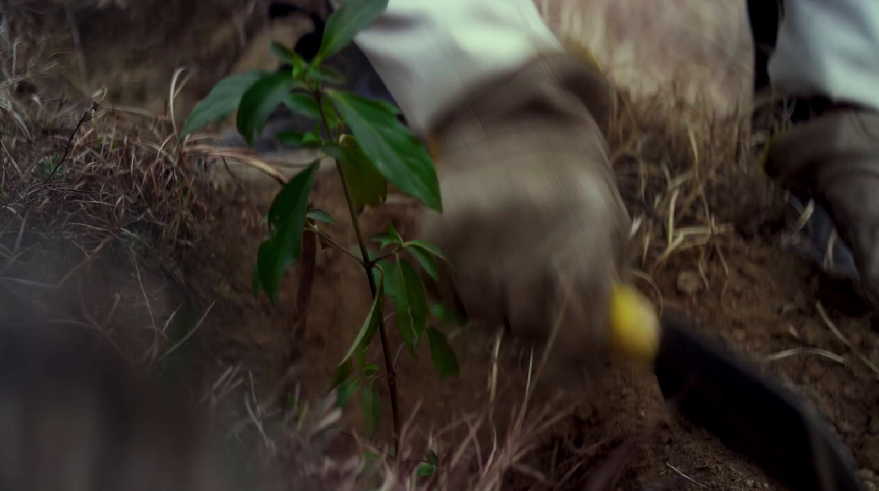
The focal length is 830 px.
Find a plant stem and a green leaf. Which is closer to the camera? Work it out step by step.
Plant stem: pixel (373, 288), depth ≈ 42.5 cm
Green leaf: pixel (285, 231), depth ≈ 36.0 cm
Comparison: 36.0 < 42.5
Closer: green leaf
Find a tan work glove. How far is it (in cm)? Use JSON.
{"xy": [534, 205], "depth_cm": 46.2}
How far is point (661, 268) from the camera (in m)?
0.617
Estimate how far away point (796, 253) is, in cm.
61.4
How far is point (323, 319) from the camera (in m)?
0.593
